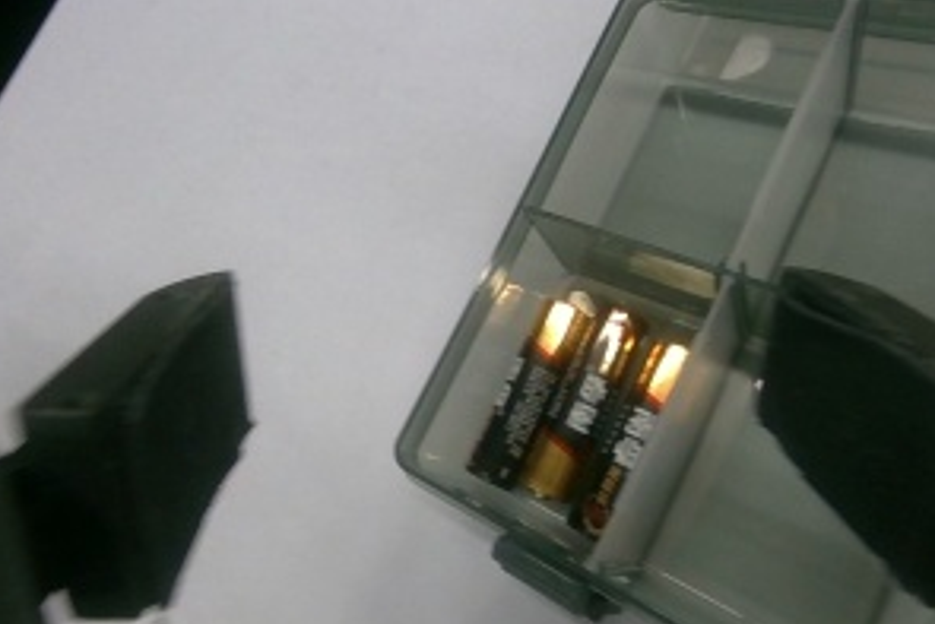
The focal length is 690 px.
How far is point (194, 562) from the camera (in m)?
0.215
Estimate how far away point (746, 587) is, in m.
0.152
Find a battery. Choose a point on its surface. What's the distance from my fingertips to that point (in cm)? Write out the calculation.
Where the fingertips would meet: pixel (506, 366), depth ≈ 11.2 cm
Battery: pixel (562, 327), depth ≈ 17.4 cm
Ahead = object depth − fingertip depth = 17.4 − 11.2 = 6.2 cm
Right of the fingertips ≈ 1.9 cm
Down from the fingertips ≈ -0.6 cm
Straight-line distance = √(ahead² + right² + down²) = √(6.2² + 1.9² + (-0.6)²) = 6.5 cm
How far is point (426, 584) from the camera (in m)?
0.182
